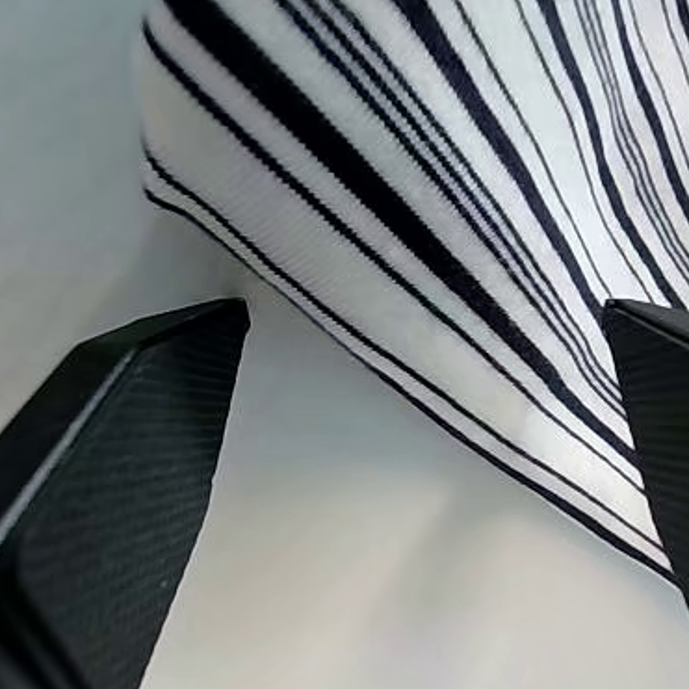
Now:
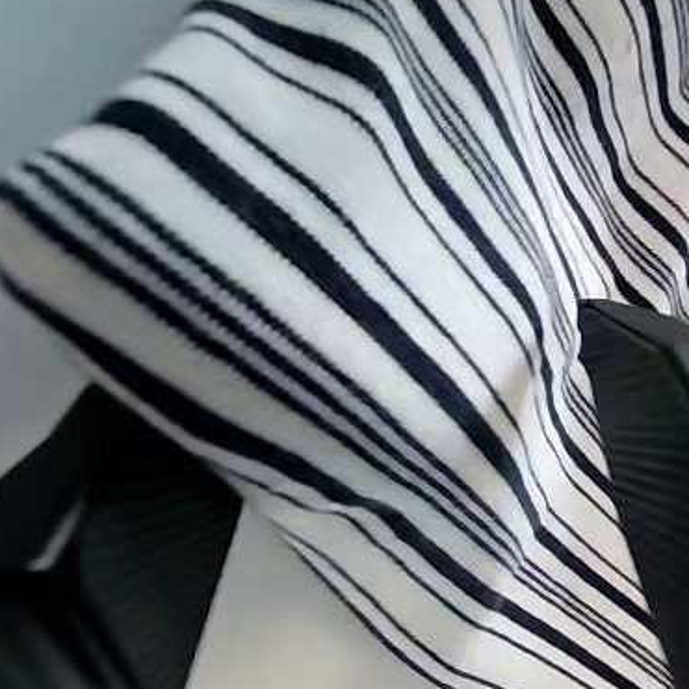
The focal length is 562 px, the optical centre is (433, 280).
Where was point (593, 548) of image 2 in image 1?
hidden
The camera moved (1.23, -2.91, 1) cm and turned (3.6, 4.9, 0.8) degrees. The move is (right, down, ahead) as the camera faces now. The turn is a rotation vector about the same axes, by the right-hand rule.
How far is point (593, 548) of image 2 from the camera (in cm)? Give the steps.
In image 1: hidden, so can't triangulate
Estimated depth: about 12.3 cm
